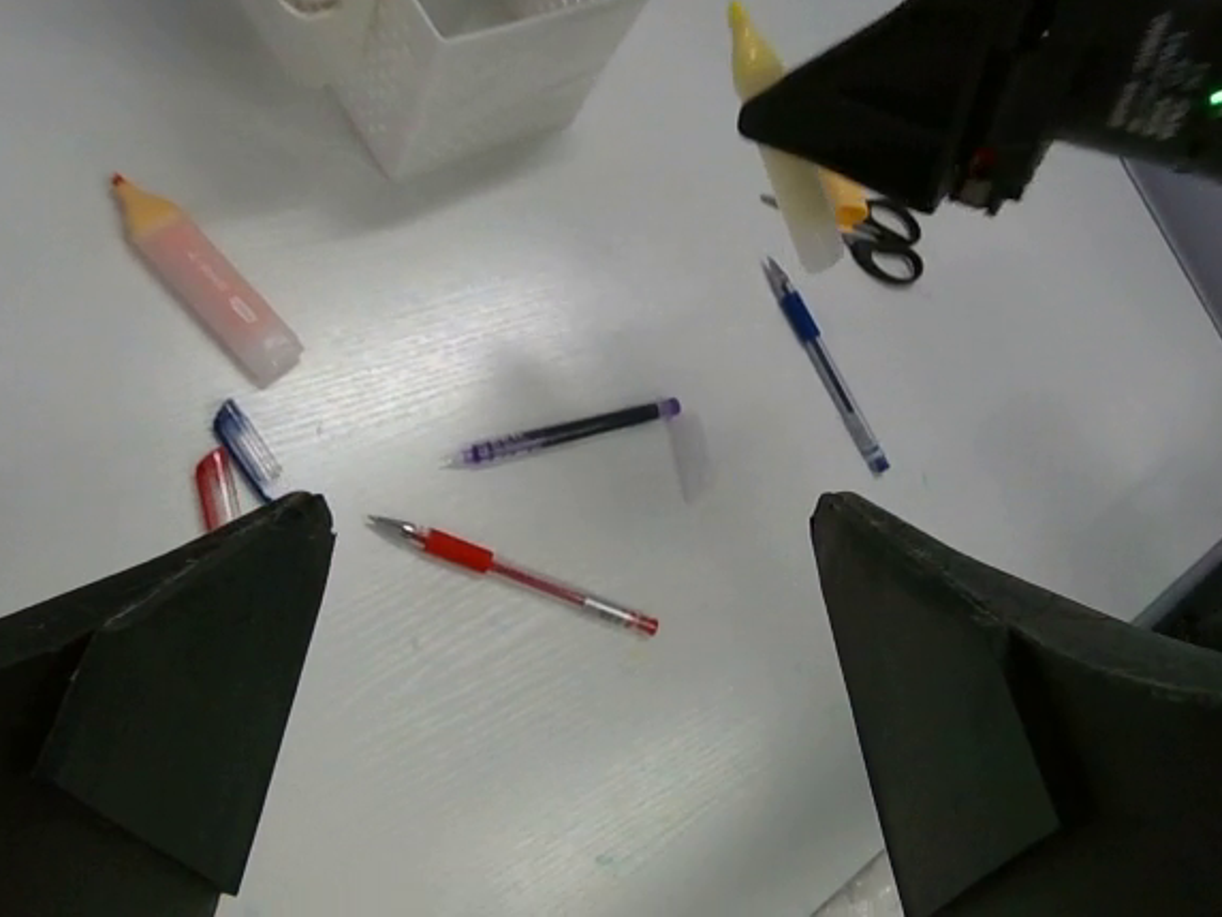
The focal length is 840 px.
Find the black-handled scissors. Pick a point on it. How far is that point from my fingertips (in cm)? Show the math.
Where the fingertips would meet: pixel (569, 507), depth ≈ 14.9 cm
Black-handled scissors: pixel (879, 244), depth ≈ 52.2 cm
Ahead = object depth - fingertip depth = 52.2 - 14.9 = 37.3 cm
Right of the fingertips ≈ 17.9 cm
Down from the fingertips ≈ -12.3 cm
Straight-line distance = √(ahead² + right² + down²) = √(37.3² + 17.9² + (-12.3)²) = 43.2 cm
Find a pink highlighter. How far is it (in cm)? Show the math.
Pixel: (184, 259)
Opposite edges: (113, 179), (286, 371)
Size in pixels = √((286 - 113)² + (371 - 179)²) = 258 px
Actual size ≈ 10.4 cm
Distance = focal length × actual size / size in pixels = 840 × 10.4 / 258 = 33.9 cm
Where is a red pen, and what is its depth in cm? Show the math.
Pixel: (436, 544)
Opposite edges: (368, 517), (656, 627)
Size in pixels = √((656 - 368)² + (627 - 517)²) = 308 px
Actual size ≈ 13.6 cm
Distance = focal length × actual size / size in pixels = 840 × 13.6 / 308 = 37.1 cm
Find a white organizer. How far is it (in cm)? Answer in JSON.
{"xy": [432, 99], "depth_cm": 34.0}
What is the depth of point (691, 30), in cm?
51.5
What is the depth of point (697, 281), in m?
0.457
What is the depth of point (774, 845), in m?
0.376
